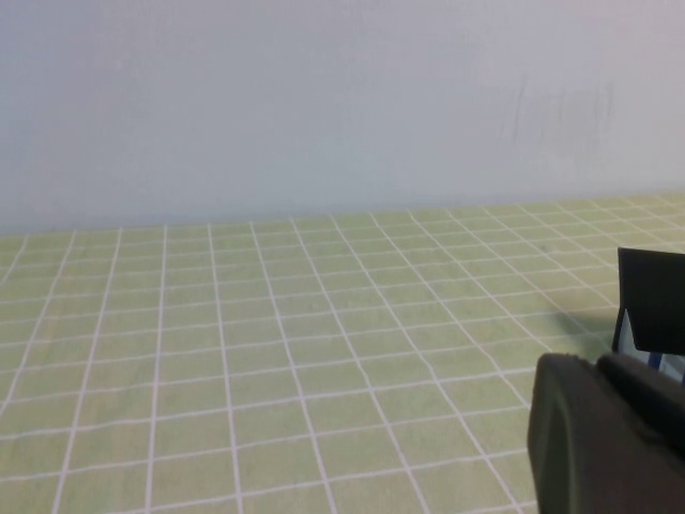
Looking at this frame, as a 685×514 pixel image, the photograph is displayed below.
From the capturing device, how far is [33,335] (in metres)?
0.530

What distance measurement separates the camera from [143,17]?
63.0 centimetres

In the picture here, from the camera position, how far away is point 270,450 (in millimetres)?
408

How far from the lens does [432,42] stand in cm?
69.8

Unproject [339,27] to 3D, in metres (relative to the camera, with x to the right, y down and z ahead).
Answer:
(0.002, -0.246, 0.670)

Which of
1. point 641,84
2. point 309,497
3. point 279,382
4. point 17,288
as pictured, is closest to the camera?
point 309,497

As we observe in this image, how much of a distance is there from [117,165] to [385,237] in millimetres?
299

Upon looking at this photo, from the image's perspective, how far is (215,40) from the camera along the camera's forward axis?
651 millimetres

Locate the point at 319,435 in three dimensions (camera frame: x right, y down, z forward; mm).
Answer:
(-12, 110, 418)

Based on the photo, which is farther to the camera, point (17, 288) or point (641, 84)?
point (641, 84)

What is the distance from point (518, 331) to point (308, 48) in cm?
36.3

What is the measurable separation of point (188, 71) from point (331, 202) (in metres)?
0.214

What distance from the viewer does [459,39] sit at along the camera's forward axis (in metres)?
0.703

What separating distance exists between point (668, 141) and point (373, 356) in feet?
1.821

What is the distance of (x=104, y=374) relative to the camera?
0.481 m

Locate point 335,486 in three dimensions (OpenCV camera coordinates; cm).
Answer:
(-0.2, 13.0, 38.2)

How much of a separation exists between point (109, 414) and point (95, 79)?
364mm

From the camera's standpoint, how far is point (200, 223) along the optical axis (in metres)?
0.743

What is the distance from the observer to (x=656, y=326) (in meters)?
0.445

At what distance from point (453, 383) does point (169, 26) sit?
0.440 m

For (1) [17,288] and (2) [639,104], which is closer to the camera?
(1) [17,288]

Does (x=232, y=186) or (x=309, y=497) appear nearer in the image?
(x=309, y=497)

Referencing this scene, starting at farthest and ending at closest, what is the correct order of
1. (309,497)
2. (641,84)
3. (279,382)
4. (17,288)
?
(641,84)
(17,288)
(279,382)
(309,497)
